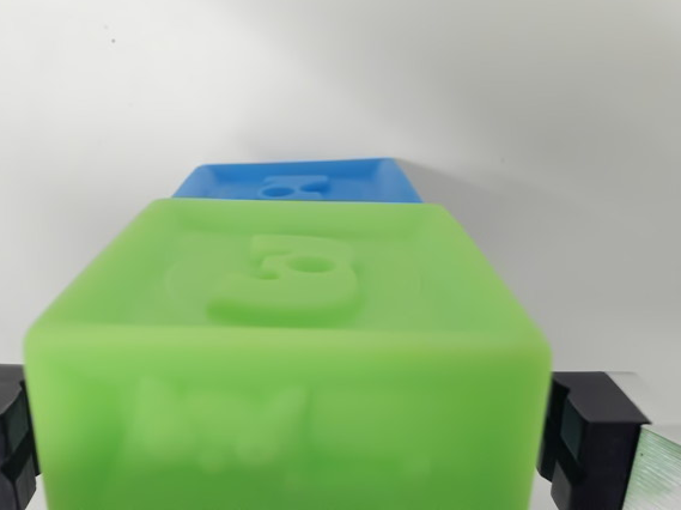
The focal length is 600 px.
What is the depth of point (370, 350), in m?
0.070
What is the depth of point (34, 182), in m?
0.165
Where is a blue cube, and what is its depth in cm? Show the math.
Location: (358, 180)
Endpoints: (186, 180), (408, 180)
Size in pixels = 408 - 186 = 222 px
Physical size ≈ 5.5 cm
Depth = focal length * physical size / size in pixels = 600 * 5.5 / 222 = 14.9 cm
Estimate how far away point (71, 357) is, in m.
0.069
